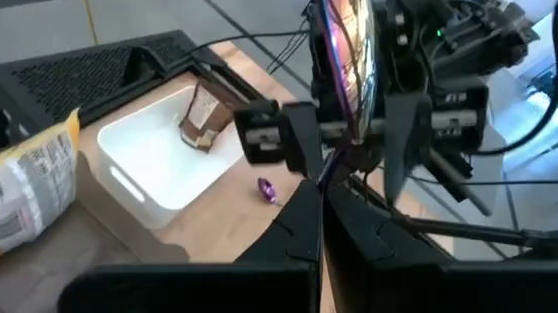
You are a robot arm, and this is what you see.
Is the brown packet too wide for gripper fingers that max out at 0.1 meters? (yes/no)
No
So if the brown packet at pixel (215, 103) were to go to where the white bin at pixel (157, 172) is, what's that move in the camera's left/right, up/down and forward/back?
Left 0.088 meters, down 0.103 meters, back 0.001 meters
